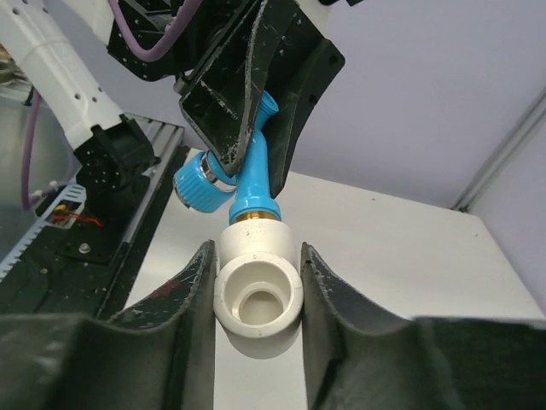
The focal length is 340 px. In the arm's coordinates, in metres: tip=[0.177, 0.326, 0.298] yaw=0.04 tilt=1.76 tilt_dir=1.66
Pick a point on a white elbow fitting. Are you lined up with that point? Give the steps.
White elbow fitting: pixel (258, 288)
Spot straight below the gripper: (264, 253)
Error right in the picture ≈ -0.003 m
Error up in the picture ≈ -0.022 m
Picture right, in the arm's axes = (cos(yaw), sin(yaw)) = (cos(0.04), sin(0.04)) = (0.999, 0.040)
Picture up, in the arm's axes = (-sin(yaw), cos(yaw)) = (-0.040, 0.999)
Move = error right · picture right + error up · picture up = -0.003 · (0.999, 0.040) + (-0.022) · (-0.040, 0.999) = (-0.002, -0.022) m
New position = tip + move = (0.177, 0.326) + (-0.002, -0.022) = (0.175, 0.304) m
Distance to move = √((-0.002)² + (-0.022)²) = 0.022 m
Lined up (within 0.02 m)? 0.022 ≥ 0.02, so no
